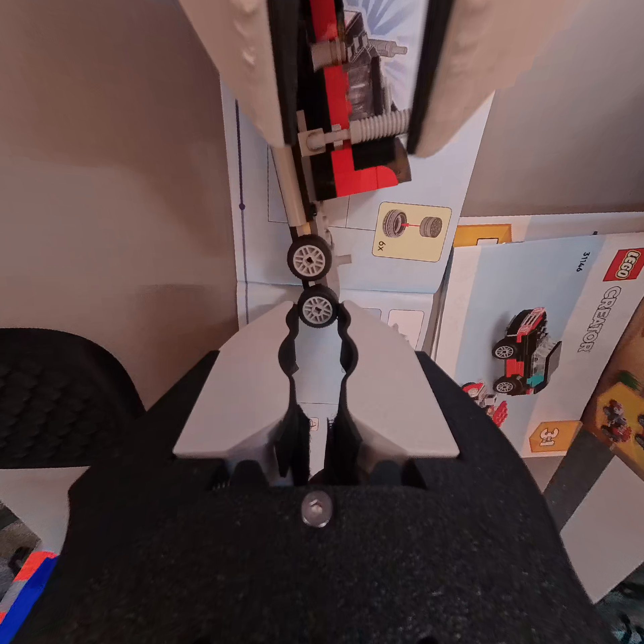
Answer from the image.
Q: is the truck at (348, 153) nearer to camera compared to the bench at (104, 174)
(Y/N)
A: Y
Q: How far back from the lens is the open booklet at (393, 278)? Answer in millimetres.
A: Approximately 170 mm.
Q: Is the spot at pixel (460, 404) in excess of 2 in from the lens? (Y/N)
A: Y
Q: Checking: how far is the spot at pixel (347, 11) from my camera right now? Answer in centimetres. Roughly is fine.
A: The depth is 11 cm.
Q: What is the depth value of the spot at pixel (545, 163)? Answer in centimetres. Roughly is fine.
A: Looks like 14 cm.
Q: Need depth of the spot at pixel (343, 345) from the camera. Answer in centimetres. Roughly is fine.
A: It's roughly 10 cm from the lens.
